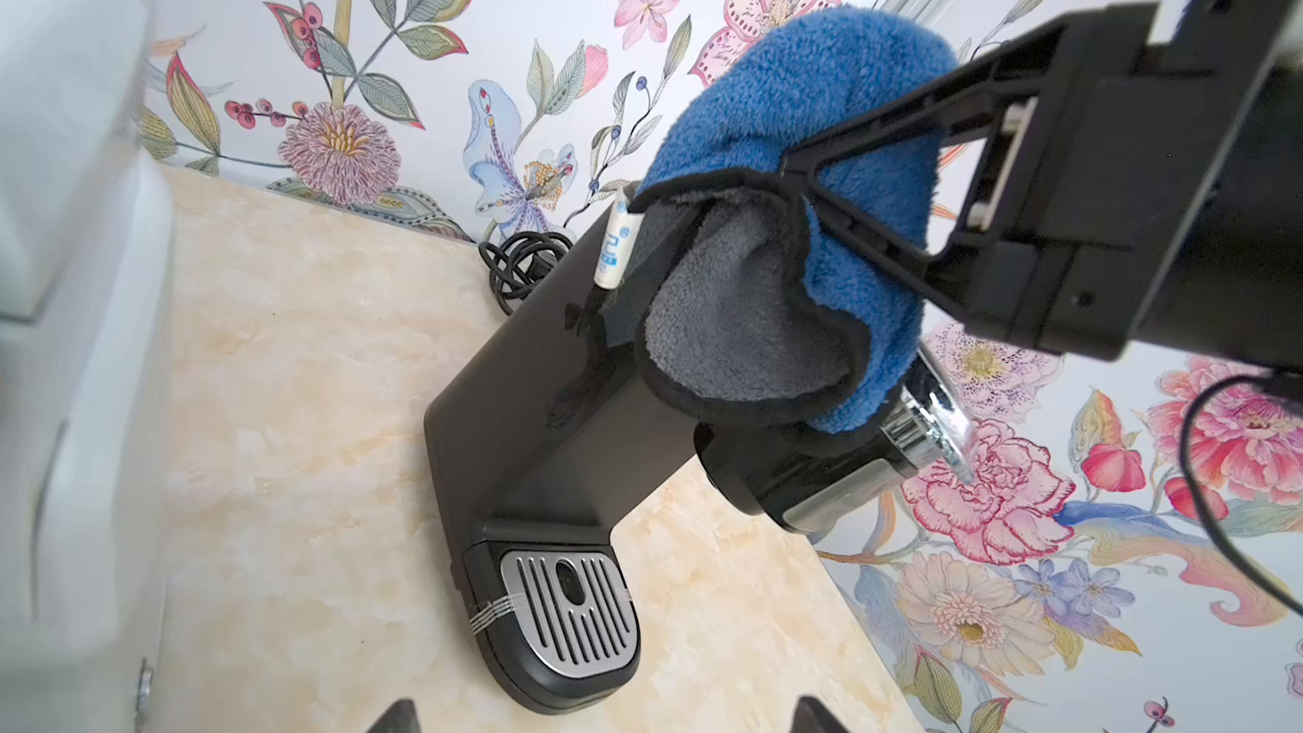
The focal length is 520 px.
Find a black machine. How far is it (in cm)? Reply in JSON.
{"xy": [542, 403], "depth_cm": 25.4}
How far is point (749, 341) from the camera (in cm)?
16.6
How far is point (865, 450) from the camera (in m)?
0.177
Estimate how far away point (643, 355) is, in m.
0.176
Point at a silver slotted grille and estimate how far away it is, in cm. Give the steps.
Position in the image: (569, 619)
Edge pixels: (569, 552), (569, 677)
Span in pixels = 677 − 552 = 125 px
True span ≈ 6.5 cm
Distance from the camera = focal length × true span / span in pixels = 520 × 6.5 / 125 = 27.0 cm
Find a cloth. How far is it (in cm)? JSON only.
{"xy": [755, 107], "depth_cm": 16.2}
